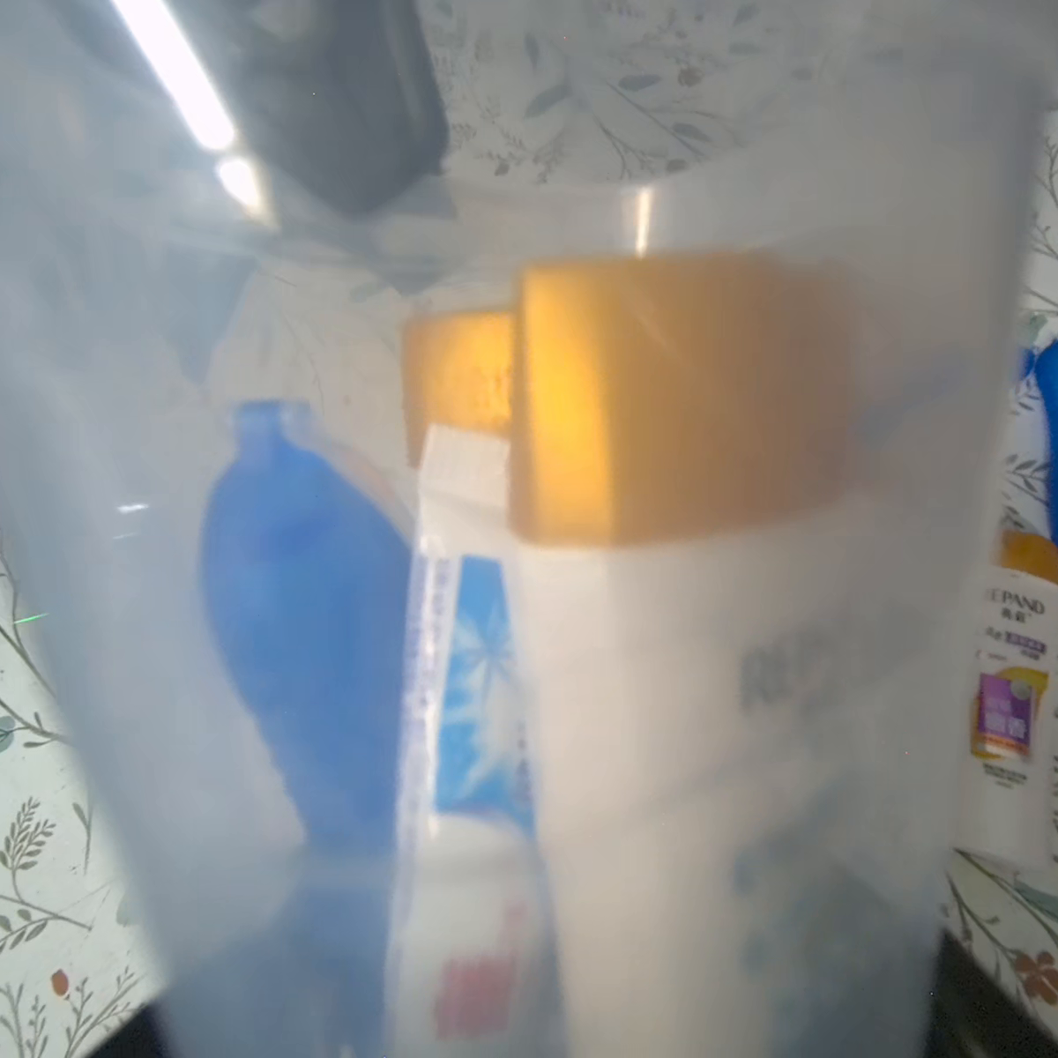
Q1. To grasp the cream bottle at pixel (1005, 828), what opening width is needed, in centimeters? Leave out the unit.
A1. 2.7

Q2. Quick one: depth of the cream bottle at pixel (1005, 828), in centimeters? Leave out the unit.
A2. 20.7

